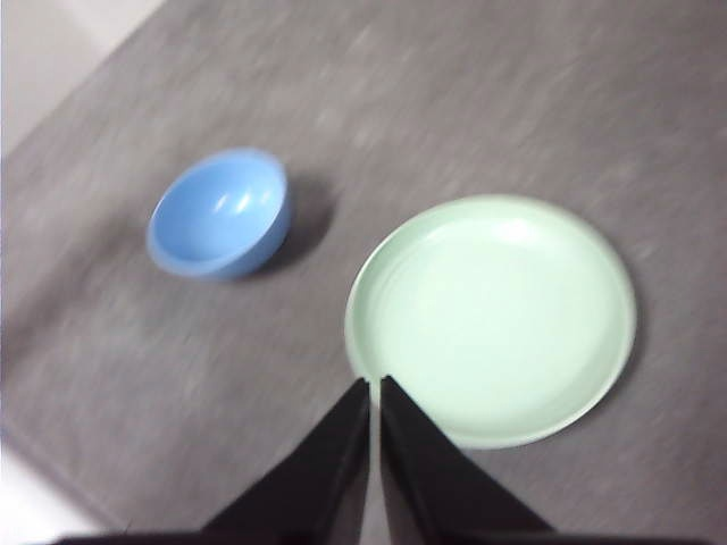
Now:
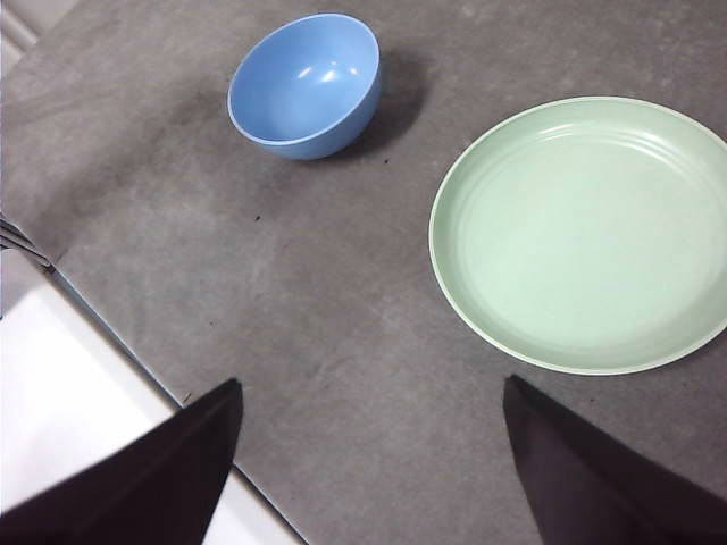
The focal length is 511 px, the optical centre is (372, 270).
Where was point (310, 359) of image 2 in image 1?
[247, 472]
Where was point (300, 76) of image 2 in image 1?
[219, 204]
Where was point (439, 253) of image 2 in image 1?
[359, 350]
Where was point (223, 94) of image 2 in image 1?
[147, 227]
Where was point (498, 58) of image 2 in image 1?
[392, 173]
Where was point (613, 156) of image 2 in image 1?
[497, 245]
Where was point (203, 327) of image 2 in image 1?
[137, 456]
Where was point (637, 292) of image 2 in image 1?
[534, 362]
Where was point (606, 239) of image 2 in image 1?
[501, 318]
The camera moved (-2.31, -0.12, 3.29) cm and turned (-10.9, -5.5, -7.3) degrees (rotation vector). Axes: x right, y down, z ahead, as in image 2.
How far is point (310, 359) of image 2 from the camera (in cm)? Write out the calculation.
In image 1: (247, 472)
Lens distortion: small
With the camera's turn undone = (247, 472) rotated by (10.9, 5.5, 7.3) degrees = (286, 351)
Disparity in x = 286 − 310 = -24 px
Pixels from centre = 286 − 372 = -86 px
Depth = (focal length × move right − pixels from centre × move ahead) ÷ disparity = (511 × (-2.31) − (-86) × 3.29) ÷ (-24) = (-1180.41 − (-282.94)) ÷ (-24) = -897.47 ÷ (-24) = 37.4 cm
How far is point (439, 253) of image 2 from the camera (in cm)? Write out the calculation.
In image 1: (359, 350)
Lens distortion: small
With the camera's turn undone = (359, 350) rotated by (10.9, 5.5, 7.3) degrees = (404, 253)
Disparity in x = 404 − 439 = -35 px
Pixels from centre = 404 − 372 = 32 px
Depth = (focal length × move right − pixels from centre × move ahead) ÷ disparity = (511 × (-2.31) − 32 × 3.29) ÷ (-35) = (-1180.41 − 105.28) ÷ (-35) = -1285.69 ÷ (-35) = 36.7 cm
